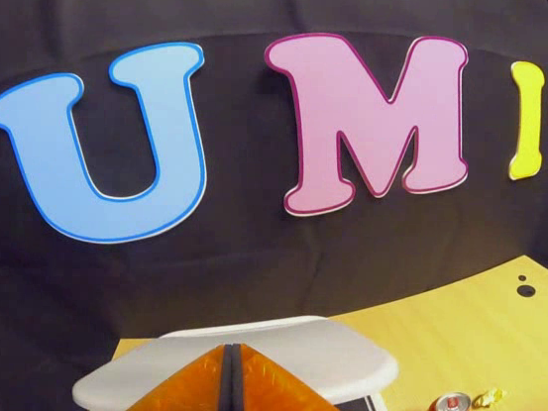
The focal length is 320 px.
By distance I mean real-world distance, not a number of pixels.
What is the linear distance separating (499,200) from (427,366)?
0.423 meters

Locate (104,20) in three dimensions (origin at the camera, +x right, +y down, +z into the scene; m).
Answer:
(-0.222, -0.295, 0.321)

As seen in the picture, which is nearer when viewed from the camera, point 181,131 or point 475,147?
point 181,131

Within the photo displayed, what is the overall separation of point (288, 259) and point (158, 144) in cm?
30.6

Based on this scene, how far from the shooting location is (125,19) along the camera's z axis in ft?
1.079

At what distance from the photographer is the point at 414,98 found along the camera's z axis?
1.473ft

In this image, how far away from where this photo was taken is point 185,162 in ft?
1.410

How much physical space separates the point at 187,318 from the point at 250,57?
535 millimetres

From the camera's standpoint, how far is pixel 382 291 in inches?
25.18

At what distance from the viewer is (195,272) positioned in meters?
0.519

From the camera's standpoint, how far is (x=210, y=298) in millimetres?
556

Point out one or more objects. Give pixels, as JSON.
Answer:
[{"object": "tabletop", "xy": [538, 356]}, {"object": "small crumpled paper", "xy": [489, 398]}]

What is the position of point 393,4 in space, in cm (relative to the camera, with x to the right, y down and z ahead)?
(20.6, -36.0, 38.6)

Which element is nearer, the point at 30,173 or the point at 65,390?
the point at 30,173

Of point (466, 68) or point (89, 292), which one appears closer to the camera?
point (466, 68)

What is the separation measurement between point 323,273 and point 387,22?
50.6 cm

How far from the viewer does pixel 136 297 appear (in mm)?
526

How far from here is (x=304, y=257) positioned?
21.53 inches
